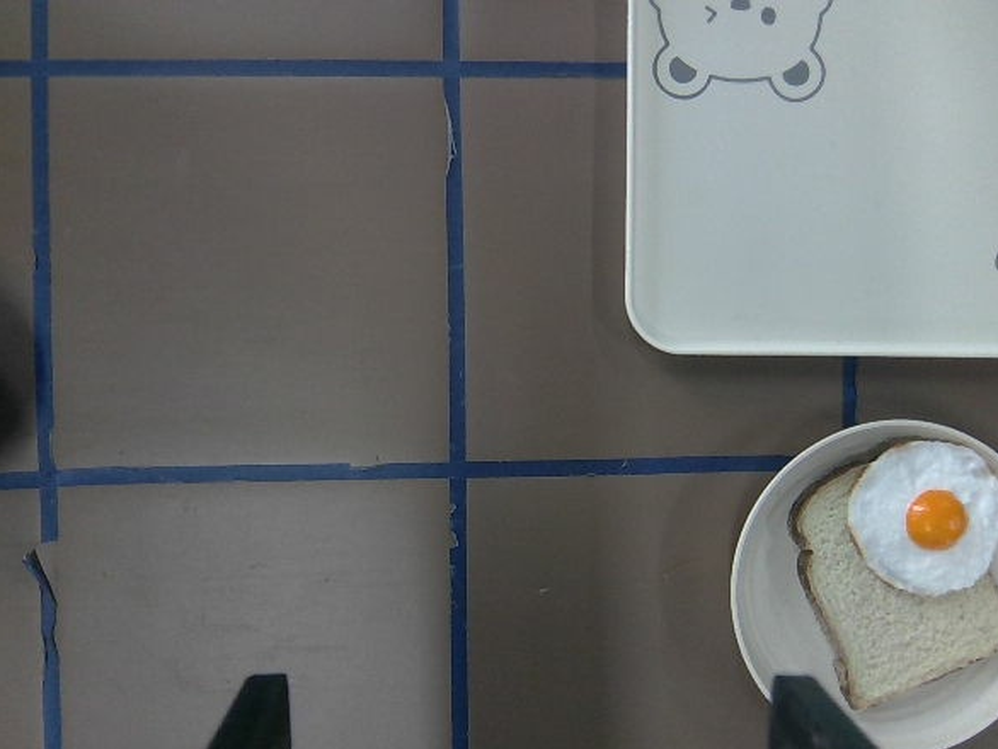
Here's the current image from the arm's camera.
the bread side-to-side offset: 24 cm to the right.
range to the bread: 47 cm.
